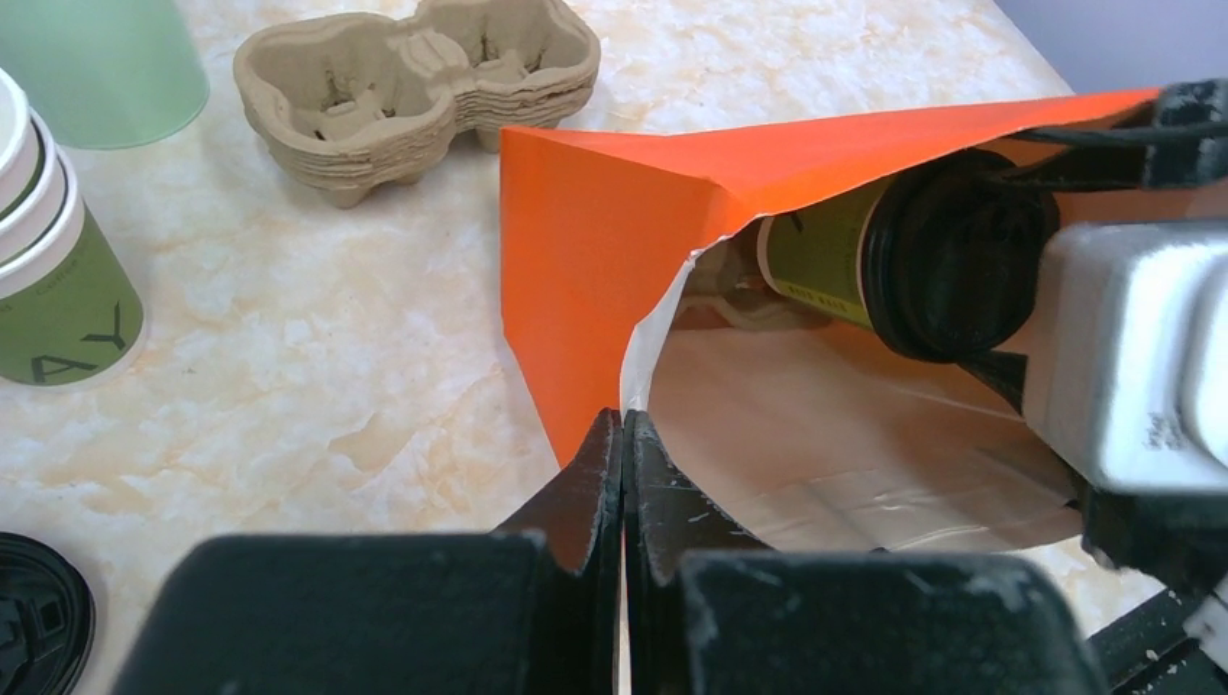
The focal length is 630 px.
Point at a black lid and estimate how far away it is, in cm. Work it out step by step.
Position in the image: (960, 230)
Edges: (922, 357), (987, 151)
Size in pixels = √((987 - 922)² + (357 - 151)²) = 216 px
Real size ≈ 8.2 cm
Distance from the camera = focal length · real size / size in pixels = 630 · 8.2 / 216 = 23.9 cm
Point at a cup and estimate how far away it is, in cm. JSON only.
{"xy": [70, 303], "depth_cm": 25.9}
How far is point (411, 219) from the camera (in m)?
0.402
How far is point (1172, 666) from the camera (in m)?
0.383
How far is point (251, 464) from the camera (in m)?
0.311
